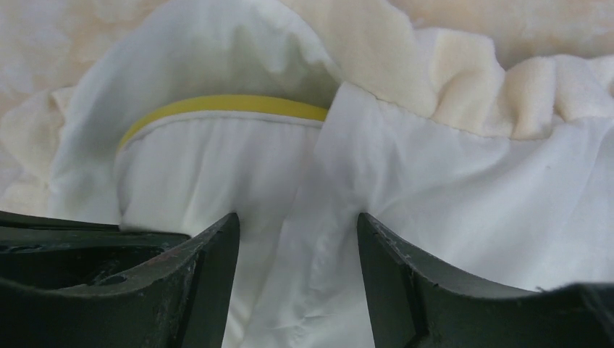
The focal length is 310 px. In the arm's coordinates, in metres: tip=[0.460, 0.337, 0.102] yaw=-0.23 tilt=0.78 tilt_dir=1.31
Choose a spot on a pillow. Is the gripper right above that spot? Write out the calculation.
Pillow: at (210, 159)
Spot straight below the gripper: (298, 219)
Gap right in the picture ≈ -0.040 m
Gap up in the picture ≈ 0.029 m
Picture right, in the arm's axes = (cos(yaw), sin(yaw)) = (cos(-0.23), sin(-0.23)) = (0.974, -0.228)
Picture up, in the arm's axes = (-sin(yaw), cos(yaw)) = (0.228, 0.974)
Move = gap right * picture right + gap up * picture up = -0.040 * (0.974, -0.228) + 0.029 * (0.228, 0.974) = (-0.032, 0.037) m
New position = tip + move = (0.460, 0.337) + (-0.032, 0.037) = (0.428, 0.374) m
Distance to move = sqrt((-0.032)^2 + 0.037^2) = 0.049 m
Lined up (within 0.02 m)? 0.049 >= 0.02, so no
